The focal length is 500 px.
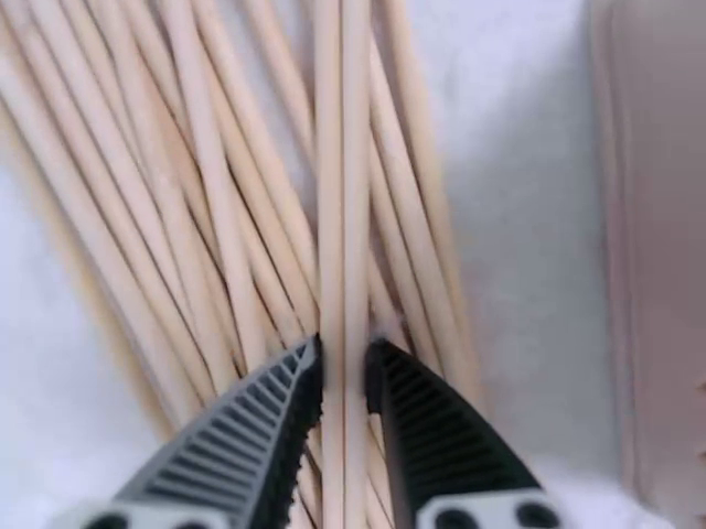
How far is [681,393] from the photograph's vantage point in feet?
0.338

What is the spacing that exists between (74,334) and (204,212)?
0.048 metres

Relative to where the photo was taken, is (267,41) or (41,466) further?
(41,466)

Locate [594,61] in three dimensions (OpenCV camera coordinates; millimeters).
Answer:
(51, -44, 107)

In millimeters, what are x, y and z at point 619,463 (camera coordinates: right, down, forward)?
(69, 52, 130)

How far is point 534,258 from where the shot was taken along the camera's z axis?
118 mm

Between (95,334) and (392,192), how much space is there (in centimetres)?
8.3

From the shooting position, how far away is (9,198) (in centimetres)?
12.2

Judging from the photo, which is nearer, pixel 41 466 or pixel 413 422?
pixel 413 422

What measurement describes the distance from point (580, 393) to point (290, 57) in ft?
0.350

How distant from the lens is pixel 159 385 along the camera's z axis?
12.9 centimetres

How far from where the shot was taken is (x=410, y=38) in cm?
10.7

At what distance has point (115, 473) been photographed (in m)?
0.138

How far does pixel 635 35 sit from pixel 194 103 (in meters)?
0.092

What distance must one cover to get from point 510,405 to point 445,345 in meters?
0.024

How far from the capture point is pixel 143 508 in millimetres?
76

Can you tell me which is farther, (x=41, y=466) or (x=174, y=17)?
(x=41, y=466)

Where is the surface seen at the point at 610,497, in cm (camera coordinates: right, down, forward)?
(6.8, 6.2, 13.3)

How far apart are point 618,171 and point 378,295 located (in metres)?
0.060

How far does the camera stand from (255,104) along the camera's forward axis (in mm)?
113

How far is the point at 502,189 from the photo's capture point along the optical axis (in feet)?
0.377
